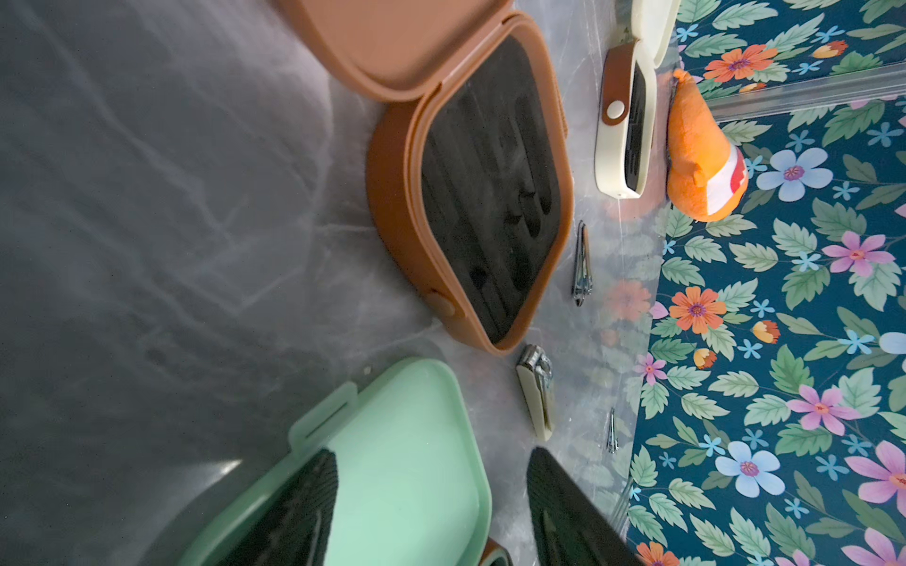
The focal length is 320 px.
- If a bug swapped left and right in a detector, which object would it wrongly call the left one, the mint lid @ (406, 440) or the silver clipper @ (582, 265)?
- The silver clipper.
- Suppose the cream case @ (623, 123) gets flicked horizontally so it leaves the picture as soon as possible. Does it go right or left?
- Right.
